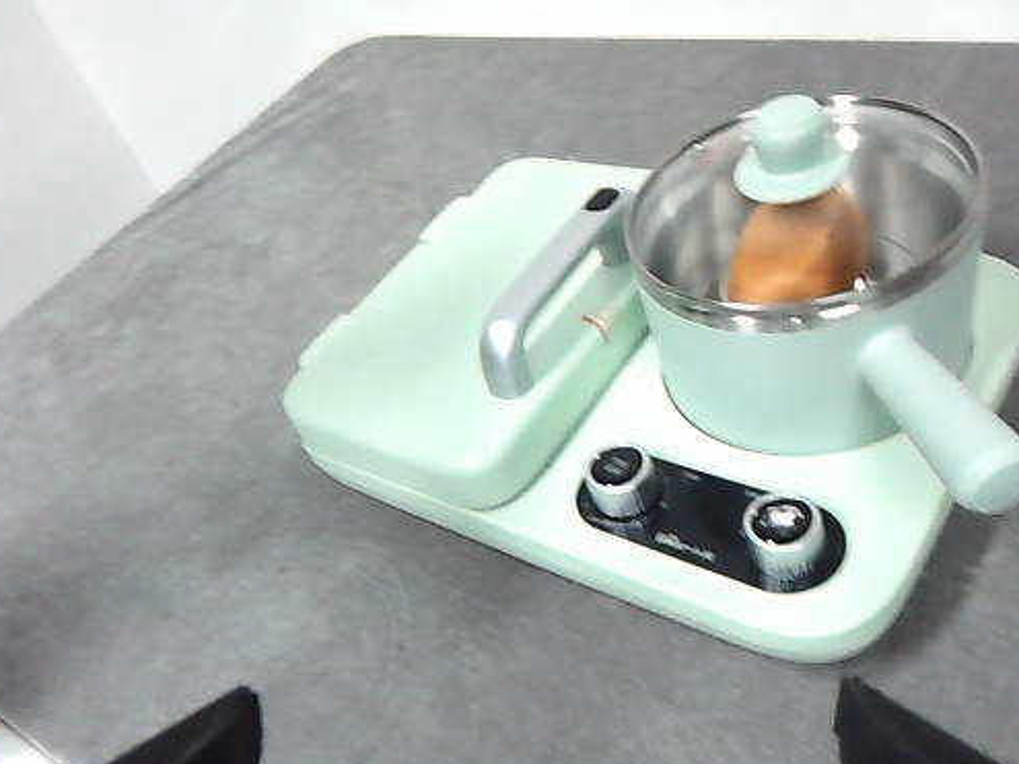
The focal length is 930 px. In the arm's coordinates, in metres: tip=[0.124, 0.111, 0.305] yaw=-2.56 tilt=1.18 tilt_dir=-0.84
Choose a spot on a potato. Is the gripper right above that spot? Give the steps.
Potato: pixel (797, 250)
Spot straight below the gripper: below the image
Gap right in the image ≈ 0.070 m
Gap up in the image ≈ 0.305 m
Image right, in the arm's axes = (cos(yaw), sin(yaw)) = (cos(-2.56), sin(-2.56)) = (-0.836, -0.549)
Image up, in the arm's axes = (-sin(yaw), cos(yaw)) = (0.549, -0.836)
Move = gap right × image right + gap up × image up = 0.070 × (-0.836, -0.549) + 0.305 × (0.549, -0.836) = (0.109, -0.293) m
Goal = tip + move = (0.124, 0.111) + (0.109, -0.293) = (0.233, -0.182) m
Distance to move = √(0.109² + (-0.293)²) = 0.313 m
Lined up (within 0.02 m)? 0.313 ≥ 0.02, so no
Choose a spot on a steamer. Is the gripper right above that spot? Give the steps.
Steamer: pixel (781, 384)
Spot straight below the gripper: below the image
Gap right in the image ≈ 0.050 m
Gap up in the image ≈ 0.257 m
Image right, in the arm's axes = (cos(yaw), sin(yaw)) = (cos(-2.56), sin(-2.56)) = (-0.836, -0.549)
Image up, in the arm's axes = (-sin(yaw), cos(yaw)) = (0.549, -0.836)
Move = gap right × image right + gap up × image up = 0.050 × (-0.836, -0.549) + 0.257 × (0.549, -0.836) = (0.099, -0.242) m
Goal = tip + move = (0.124, 0.111) + (0.099, -0.242) = (0.223, -0.131) m
Distance to move = √(0.099² + (-0.242)²) = 0.261 m
Lined up (within 0.02 m)? 0.261 ≥ 0.02, so no
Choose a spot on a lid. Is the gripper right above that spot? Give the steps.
Lid: pixel (902, 184)
Spot straight below the gripper: below the image
Gap right in the image ≈ 0.125 m
Gap up in the image ≈ 0.346 m
Image right, in the arm's axes = (cos(yaw), sin(yaw)) = (cos(-2.56), sin(-2.56)) = (-0.836, -0.549)
Image up, in the arm's axes = (-sin(yaw), cos(yaw)) = (0.549, -0.836)
Move = gap right × image right + gap up × image up = 0.125 × (-0.836, -0.549) + 0.346 × (0.549, -0.836) = (0.085, -0.358) m
Goal = tip + move = (0.124, 0.111) + (0.085, -0.358) = (0.209, -0.247) m
Distance to move = √(0.085² + (-0.358)²) = 0.368 m
Lined up (within 0.02 m)? 0.368 ≥ 0.02, so no
